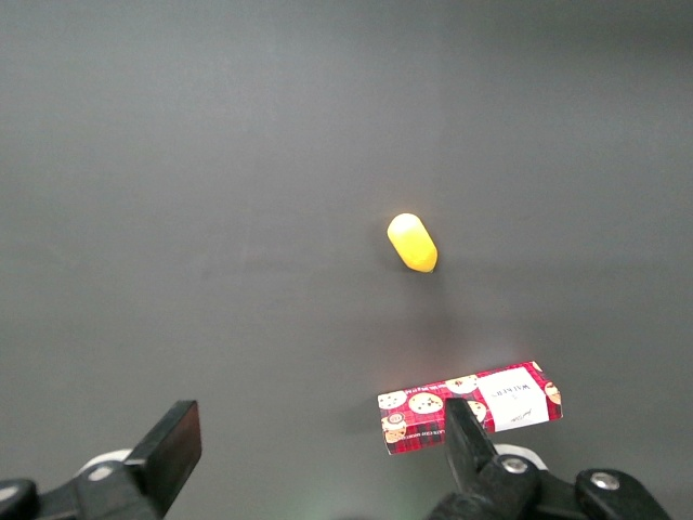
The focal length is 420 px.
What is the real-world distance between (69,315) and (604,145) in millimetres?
779

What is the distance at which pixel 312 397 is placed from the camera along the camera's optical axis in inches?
24.82

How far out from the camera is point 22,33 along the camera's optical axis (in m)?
0.524

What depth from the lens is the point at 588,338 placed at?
2.005 feet

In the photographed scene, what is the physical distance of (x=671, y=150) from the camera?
558mm

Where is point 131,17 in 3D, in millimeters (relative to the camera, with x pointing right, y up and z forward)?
(-270, 307, 518)

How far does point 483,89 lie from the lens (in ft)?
1.763

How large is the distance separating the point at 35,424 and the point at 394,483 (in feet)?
1.840

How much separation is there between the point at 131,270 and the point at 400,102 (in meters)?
0.434

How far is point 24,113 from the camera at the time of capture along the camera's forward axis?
54.4cm

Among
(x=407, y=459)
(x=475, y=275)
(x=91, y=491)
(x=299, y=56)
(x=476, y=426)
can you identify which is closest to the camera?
(x=91, y=491)

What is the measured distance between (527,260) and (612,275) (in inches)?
4.95

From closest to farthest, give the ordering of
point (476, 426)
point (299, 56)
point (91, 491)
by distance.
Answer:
point (91, 491)
point (476, 426)
point (299, 56)

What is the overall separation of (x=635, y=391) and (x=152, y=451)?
724 mm

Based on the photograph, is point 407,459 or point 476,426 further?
point 407,459

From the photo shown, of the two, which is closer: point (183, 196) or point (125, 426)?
point (183, 196)

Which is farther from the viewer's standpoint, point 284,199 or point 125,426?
point 125,426

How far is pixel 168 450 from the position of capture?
0.382 feet

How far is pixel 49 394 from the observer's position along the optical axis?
0.626m

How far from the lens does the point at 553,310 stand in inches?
23.73

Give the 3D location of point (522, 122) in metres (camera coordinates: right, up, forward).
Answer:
(0.226, 0.187, 0.547)

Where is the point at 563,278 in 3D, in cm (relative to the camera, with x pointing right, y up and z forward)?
(30.3, -1.9, 59.2)

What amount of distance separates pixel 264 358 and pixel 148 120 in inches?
14.18
